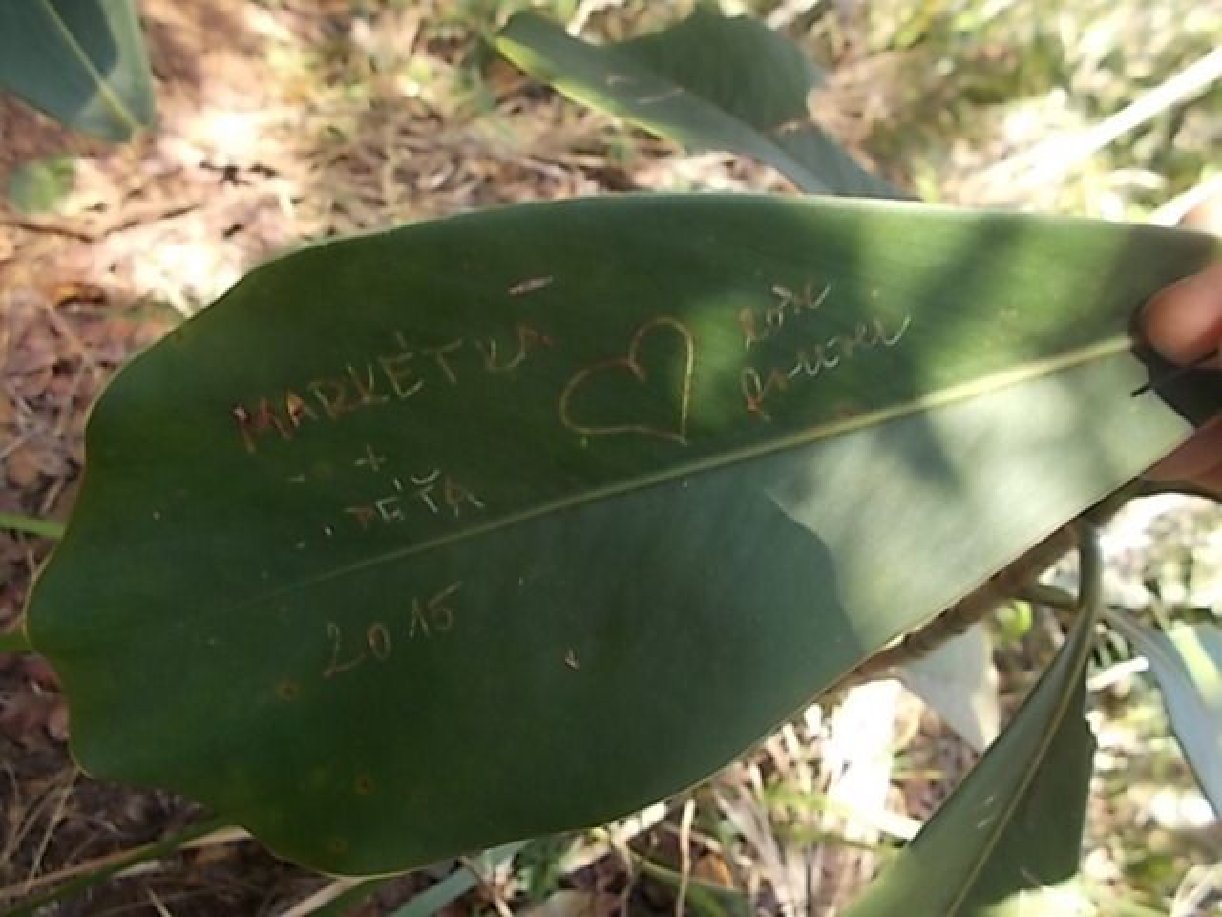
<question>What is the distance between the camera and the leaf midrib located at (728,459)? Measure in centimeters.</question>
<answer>38.6cm</answer>
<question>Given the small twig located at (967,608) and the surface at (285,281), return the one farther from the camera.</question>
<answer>The small twig located at (967,608)</answer>
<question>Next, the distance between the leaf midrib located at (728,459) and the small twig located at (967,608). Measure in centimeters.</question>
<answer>11.1cm</answer>
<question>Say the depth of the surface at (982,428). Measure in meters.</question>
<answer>0.383m</answer>
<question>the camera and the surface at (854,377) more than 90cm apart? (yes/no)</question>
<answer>No</answer>
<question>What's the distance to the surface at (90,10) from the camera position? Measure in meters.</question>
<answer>0.512m</answer>
